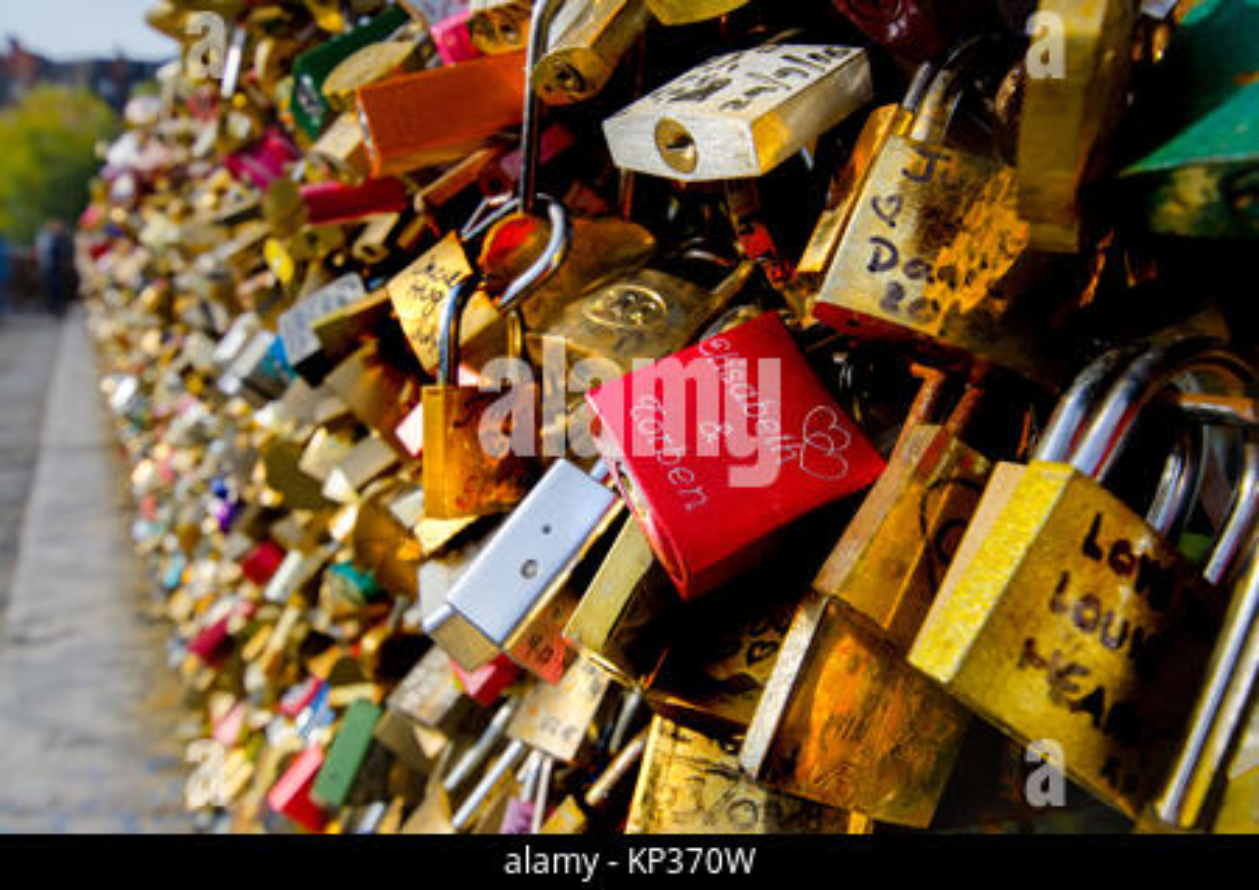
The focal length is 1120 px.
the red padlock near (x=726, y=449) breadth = 4 cm
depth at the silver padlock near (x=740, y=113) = 18 cm
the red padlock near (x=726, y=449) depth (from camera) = 19 cm
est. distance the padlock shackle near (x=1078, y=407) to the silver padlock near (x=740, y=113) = 7 cm
